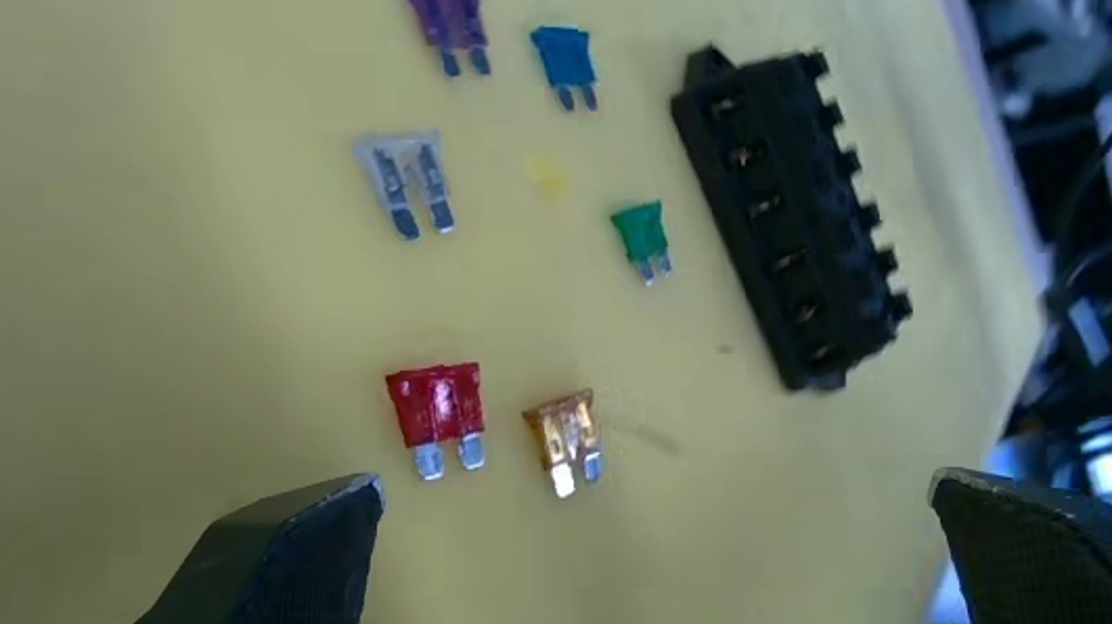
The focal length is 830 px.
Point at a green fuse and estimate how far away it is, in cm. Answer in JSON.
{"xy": [641, 223], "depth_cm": 20.3}
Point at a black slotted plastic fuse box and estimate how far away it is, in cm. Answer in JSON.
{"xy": [757, 126], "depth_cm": 22.8}
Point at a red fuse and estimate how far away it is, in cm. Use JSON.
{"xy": [436, 398], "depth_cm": 14.0}
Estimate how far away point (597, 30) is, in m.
0.214
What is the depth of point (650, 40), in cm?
23.4
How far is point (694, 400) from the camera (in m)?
0.207
